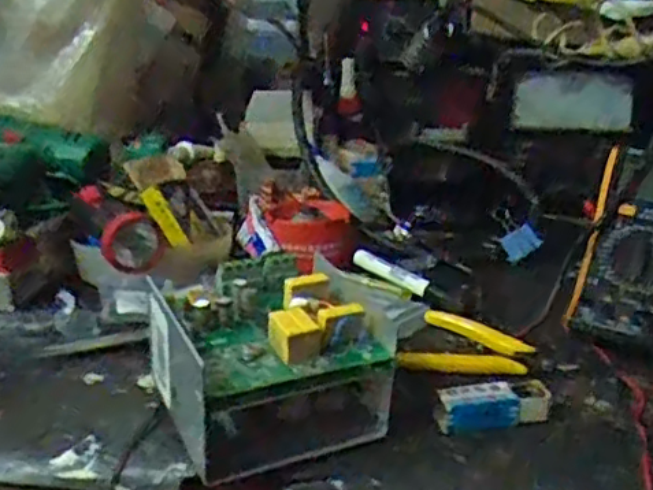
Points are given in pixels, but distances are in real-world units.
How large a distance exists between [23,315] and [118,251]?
0.082 metres

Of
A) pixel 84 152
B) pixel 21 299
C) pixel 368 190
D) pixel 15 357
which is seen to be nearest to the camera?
pixel 15 357

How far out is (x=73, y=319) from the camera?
1.943 ft

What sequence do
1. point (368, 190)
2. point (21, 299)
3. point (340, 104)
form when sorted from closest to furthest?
point (21, 299) < point (368, 190) < point (340, 104)

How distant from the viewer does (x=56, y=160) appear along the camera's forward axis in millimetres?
723

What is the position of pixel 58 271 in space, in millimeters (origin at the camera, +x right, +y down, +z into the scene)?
(-211, 21, 637)

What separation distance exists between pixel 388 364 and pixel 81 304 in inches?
11.25

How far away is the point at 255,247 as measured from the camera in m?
0.705

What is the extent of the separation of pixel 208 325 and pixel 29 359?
0.588 feet

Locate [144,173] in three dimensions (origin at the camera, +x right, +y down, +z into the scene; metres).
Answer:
(-0.164, -0.065, 0.722)

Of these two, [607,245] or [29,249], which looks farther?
[29,249]

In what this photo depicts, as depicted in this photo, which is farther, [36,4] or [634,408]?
[36,4]

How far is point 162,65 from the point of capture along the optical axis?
0.839 meters

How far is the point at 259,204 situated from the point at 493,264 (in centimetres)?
22.8

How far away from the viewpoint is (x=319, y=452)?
0.428 m

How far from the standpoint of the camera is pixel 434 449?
438 mm

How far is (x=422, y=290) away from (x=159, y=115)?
1.230 ft

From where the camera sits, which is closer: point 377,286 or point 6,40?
point 377,286

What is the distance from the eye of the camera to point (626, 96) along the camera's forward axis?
31.29 inches

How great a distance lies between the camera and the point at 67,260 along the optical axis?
0.661 m

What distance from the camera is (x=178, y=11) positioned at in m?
0.954

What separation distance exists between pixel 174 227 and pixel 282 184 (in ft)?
0.484

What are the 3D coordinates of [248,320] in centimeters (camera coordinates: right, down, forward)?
(-4.4, 4.4, 45.3)
